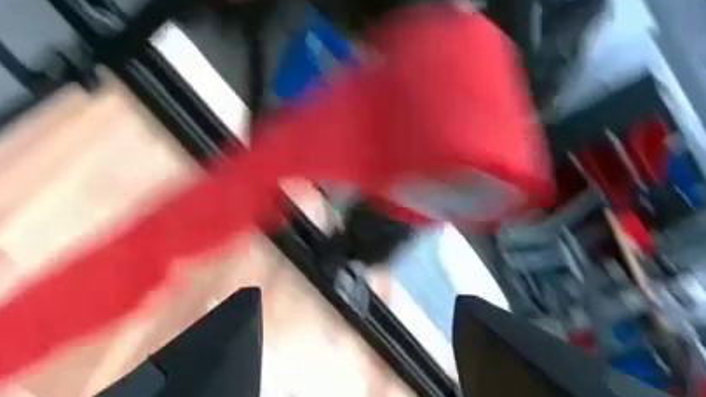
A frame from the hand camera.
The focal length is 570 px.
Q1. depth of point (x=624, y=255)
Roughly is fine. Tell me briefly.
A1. Maybe 3841 mm.

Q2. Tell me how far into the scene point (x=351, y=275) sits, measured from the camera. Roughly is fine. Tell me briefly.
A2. About 777 mm from the camera.

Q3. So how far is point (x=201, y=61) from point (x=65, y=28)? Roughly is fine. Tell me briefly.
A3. Straight line: 209 mm.

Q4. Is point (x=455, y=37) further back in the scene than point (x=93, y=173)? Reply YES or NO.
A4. NO

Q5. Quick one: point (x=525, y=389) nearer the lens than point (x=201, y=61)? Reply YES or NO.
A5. YES

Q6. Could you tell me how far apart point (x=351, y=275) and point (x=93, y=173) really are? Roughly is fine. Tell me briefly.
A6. Somewhere around 379 mm.

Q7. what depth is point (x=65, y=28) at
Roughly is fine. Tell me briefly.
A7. Around 583 mm.

